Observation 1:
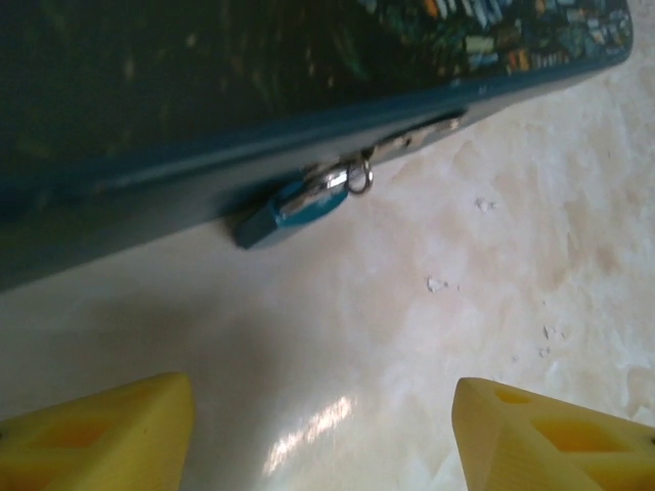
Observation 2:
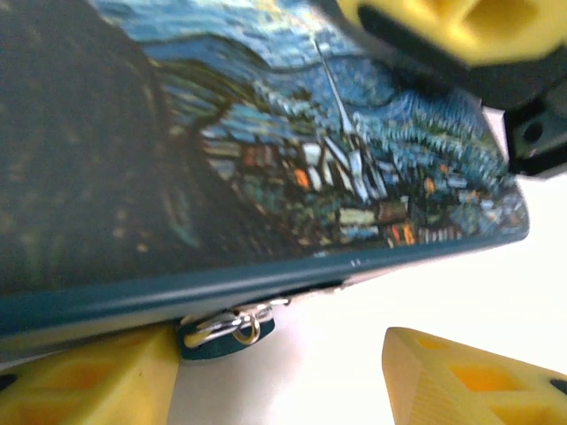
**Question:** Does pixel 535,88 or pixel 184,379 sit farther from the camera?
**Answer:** Pixel 184,379

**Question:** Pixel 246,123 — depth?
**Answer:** About 6.0 cm

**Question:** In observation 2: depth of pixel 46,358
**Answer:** About 7.1 cm

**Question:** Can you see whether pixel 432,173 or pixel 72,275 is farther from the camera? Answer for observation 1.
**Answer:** Pixel 432,173

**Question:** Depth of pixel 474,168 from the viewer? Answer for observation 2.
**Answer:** About 9.3 cm

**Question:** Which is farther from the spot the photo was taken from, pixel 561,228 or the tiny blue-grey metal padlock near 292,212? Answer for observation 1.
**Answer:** Pixel 561,228

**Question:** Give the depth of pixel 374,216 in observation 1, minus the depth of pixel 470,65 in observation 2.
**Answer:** 8.1 cm

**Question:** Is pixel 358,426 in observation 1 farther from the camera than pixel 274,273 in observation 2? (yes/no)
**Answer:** Yes

